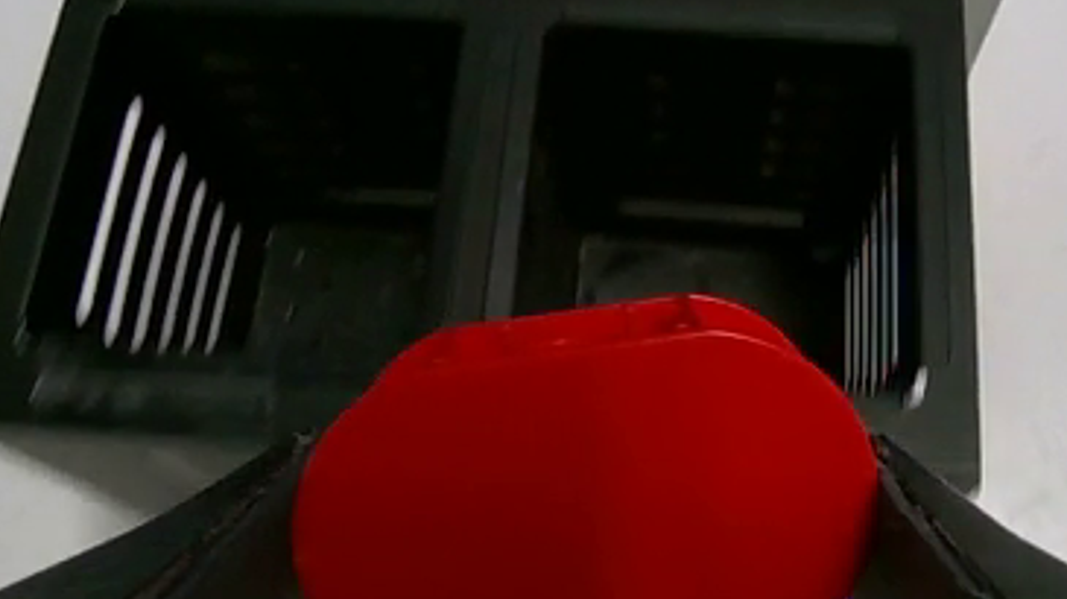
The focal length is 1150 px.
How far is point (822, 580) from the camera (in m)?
0.128
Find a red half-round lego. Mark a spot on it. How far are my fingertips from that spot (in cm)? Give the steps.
Where the fingertips would meet: at (595, 460), depth ≈ 14.9 cm
Red half-round lego: at (600, 498), depth ≈ 12.2 cm
Ahead = object depth − fingertip depth = 12.2 − 14.9 = -2.7 cm
Right of the fingertips ≈ 0.2 cm
Down from the fingertips ≈ 0.1 cm
Straight-line distance = √(ahead² + right² + down²) = √((-2.7)² + 0.2² + 0.1²) = 2.7 cm
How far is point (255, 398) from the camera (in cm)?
20.7
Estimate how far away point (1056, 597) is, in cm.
9.2
